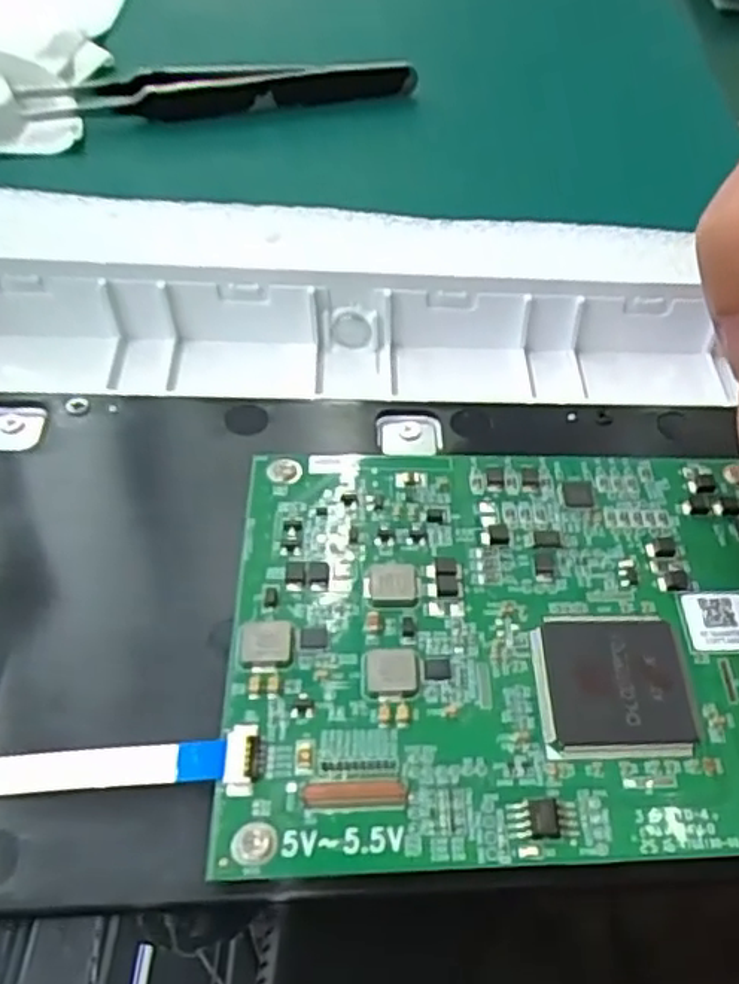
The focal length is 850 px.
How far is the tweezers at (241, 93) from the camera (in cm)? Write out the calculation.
Edge pixels: (16, 101), (416, 86)
Physical size across the view ≈ 12.1 cm
Size in the image = √((416 - 16)² + (101 - 86)²) = 400 px
Distance = focal length · physical size / size in the image = 850 · 12.1 / 400 = 25.7 cm
